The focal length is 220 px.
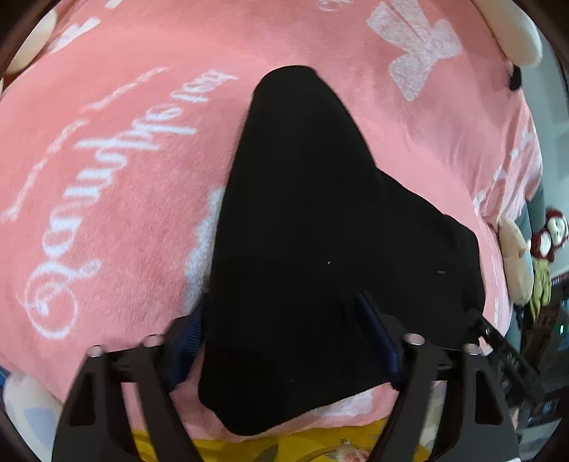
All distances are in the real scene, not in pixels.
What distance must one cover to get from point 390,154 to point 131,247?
0.378m

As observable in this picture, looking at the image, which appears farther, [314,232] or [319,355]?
[314,232]

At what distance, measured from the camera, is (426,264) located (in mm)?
183

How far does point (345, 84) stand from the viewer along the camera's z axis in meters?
0.332

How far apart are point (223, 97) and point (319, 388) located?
0.816 feet

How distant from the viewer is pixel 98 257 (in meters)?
0.085

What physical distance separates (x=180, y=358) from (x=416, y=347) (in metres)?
0.090

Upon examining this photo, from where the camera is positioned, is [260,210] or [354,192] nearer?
[260,210]

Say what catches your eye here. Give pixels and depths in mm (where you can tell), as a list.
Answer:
- yellow floral sheet (284,447)
- pink blanket (124,177): 105 mm

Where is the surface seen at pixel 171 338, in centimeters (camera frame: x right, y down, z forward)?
(-4.6, 4.0, 7.3)

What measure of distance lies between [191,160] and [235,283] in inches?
3.51

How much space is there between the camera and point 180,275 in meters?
0.107

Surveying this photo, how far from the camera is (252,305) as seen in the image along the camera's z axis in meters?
0.109

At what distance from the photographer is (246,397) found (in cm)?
9.0

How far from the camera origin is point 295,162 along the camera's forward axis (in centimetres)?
14.0

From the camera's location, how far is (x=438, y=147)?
1.434 ft

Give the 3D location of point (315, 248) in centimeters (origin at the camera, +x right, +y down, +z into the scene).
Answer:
(1.9, 0.6, 13.6)
